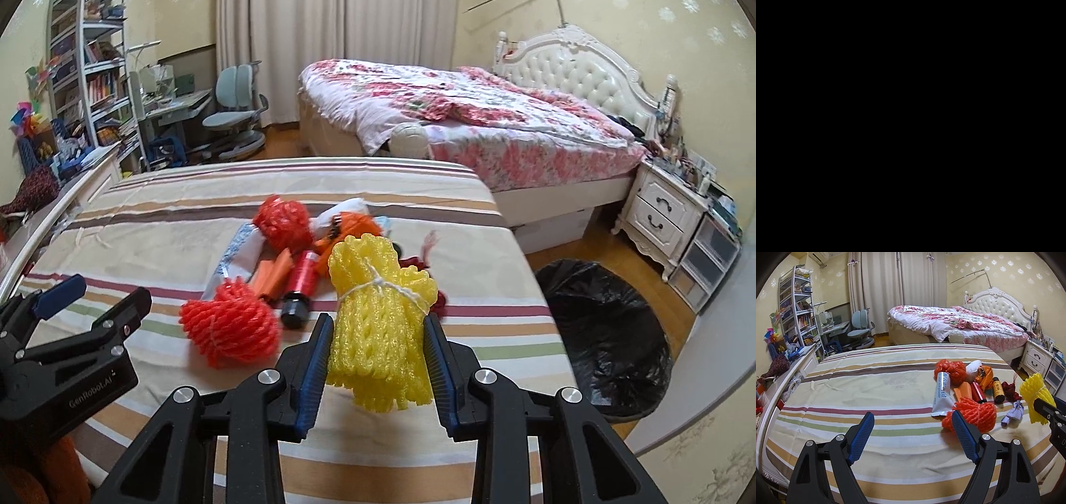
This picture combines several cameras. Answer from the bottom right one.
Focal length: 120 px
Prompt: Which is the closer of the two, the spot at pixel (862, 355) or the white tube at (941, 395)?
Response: white tube at (941, 395)

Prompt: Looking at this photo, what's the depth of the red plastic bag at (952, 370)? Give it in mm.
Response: 241

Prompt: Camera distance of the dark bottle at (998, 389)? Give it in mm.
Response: 202

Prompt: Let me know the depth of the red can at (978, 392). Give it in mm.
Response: 201

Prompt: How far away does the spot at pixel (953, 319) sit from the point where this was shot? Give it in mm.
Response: 768

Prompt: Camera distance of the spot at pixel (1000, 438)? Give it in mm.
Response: 140

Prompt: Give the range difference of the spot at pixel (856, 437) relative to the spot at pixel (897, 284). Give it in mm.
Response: -1984

